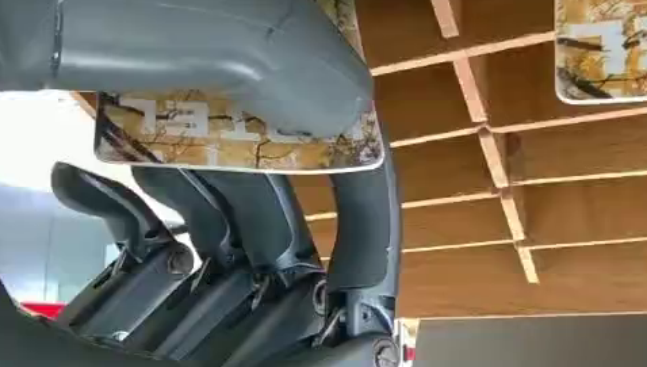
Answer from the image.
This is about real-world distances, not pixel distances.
distance the point at [422, 293] and the point at [582, 278]
Roughly is fine.
Answer:
around 6 cm
How far does the camera sit from the point at [548, 354]? Roughly is fine.
Answer:
around 28 cm
Now find how far the point at [548, 354] is from the point at [474, 241]. Roughly is fine.
Answer:
around 11 cm
Guess how far the point at [585, 306] is from the lens. Roughly is fine.
Answer:
around 21 cm
In the actual world, the point at [543, 266] is how far from the point at [585, 306]? Roughly is fine.
Answer:
around 2 cm
